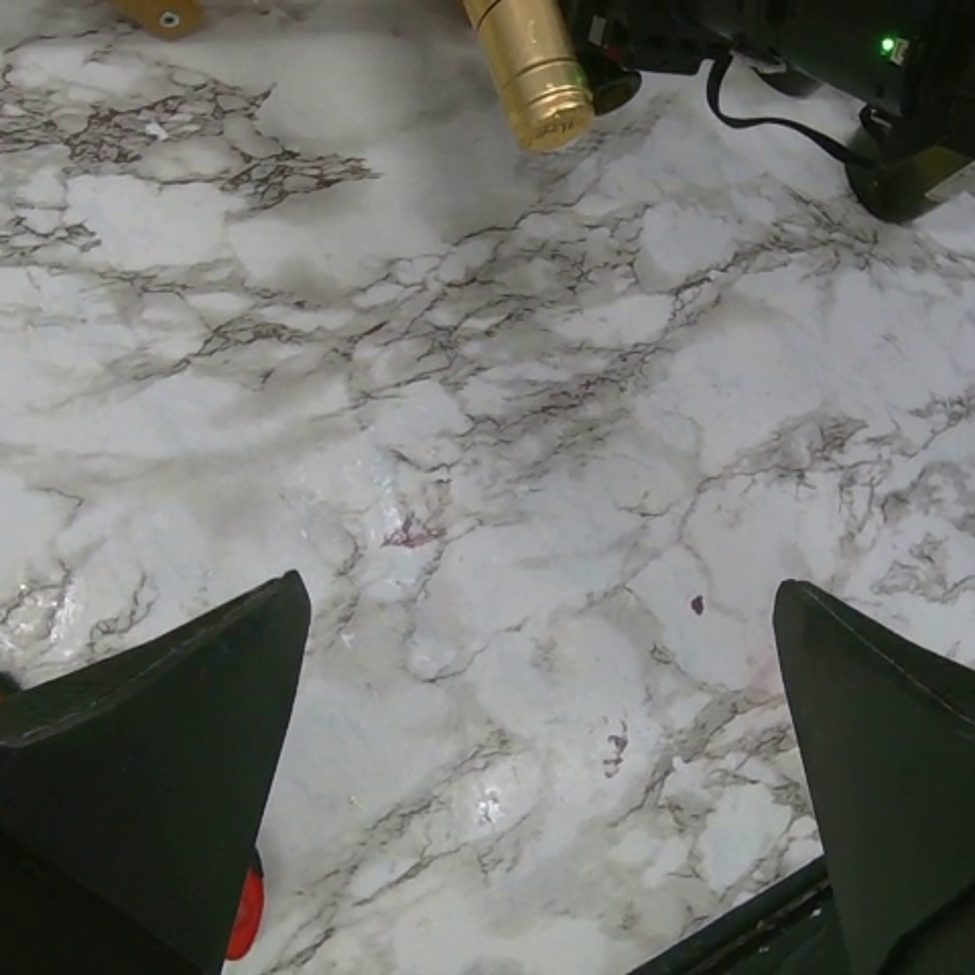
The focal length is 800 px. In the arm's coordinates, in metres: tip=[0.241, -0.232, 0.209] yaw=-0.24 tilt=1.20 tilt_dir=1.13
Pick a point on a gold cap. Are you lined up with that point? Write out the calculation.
Gold cap: at (539, 76)
Spot straight below the gripper: (337, 663)
Offset right in the image: about 0.019 m
Offset up in the image: about 0.169 m
Image right, in the arm's axes = (cos(yaw), sin(yaw)) = (cos(-0.24), sin(-0.24)) = (0.971, -0.238)
Image up, in the arm's axes = (-sin(yaw), cos(yaw)) = (0.238, 0.971)
Move = offset right * image right + offset up * image up = 0.019 * (0.971, -0.238) + 0.169 * (0.238, 0.971) = (0.059, 0.160) m
New position = tip + move = (0.241, -0.232) + (0.059, 0.160) = (0.300, -0.072) m
Distance to move = sqrt(0.059^2 + 0.160^2) = 0.171 m
Lined up (within 0.02 m)? 0.171 >= 0.02, so no
